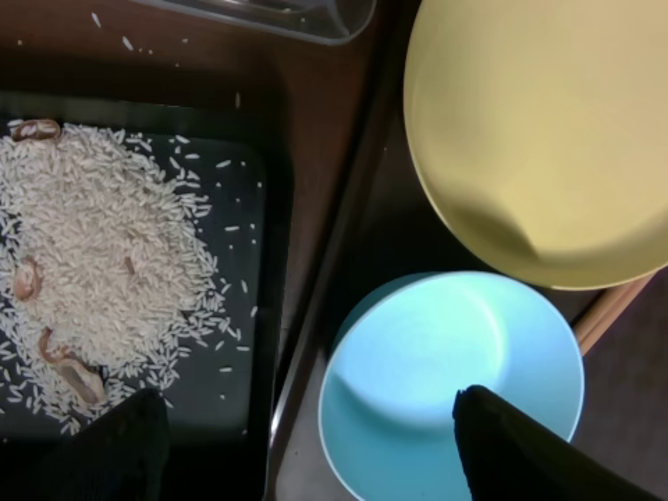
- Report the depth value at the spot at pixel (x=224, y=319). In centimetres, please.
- 22.2 centimetres
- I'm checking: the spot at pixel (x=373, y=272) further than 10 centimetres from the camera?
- yes
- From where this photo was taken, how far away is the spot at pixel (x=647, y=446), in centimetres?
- 27.6 centimetres
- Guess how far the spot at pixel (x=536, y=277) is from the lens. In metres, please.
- 0.225 metres
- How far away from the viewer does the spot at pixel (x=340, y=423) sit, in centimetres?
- 21.8 centimetres
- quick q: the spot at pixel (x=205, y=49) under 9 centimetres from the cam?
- no
